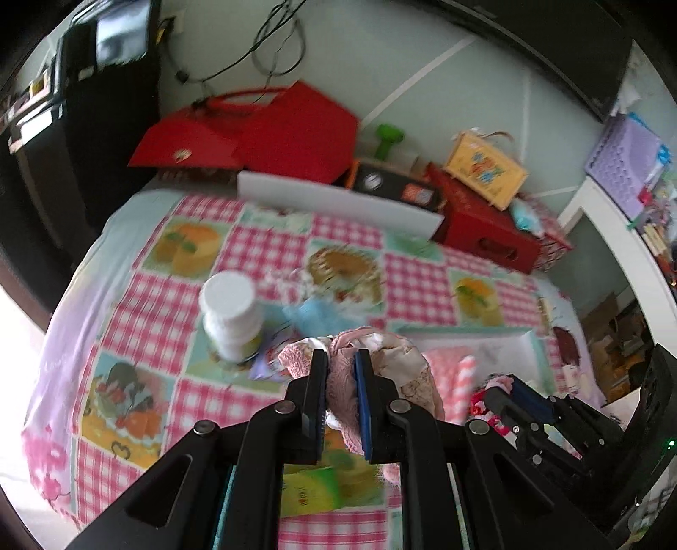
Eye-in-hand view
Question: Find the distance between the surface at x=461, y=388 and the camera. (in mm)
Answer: ~261 mm.

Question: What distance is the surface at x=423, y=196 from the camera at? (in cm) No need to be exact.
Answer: ~47 cm.

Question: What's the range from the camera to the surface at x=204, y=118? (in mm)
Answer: ~453 mm.

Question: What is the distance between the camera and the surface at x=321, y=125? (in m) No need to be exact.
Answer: ~0.46 m.

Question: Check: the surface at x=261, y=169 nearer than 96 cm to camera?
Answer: Yes.

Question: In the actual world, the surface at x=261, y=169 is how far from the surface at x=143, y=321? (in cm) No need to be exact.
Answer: ~34 cm.

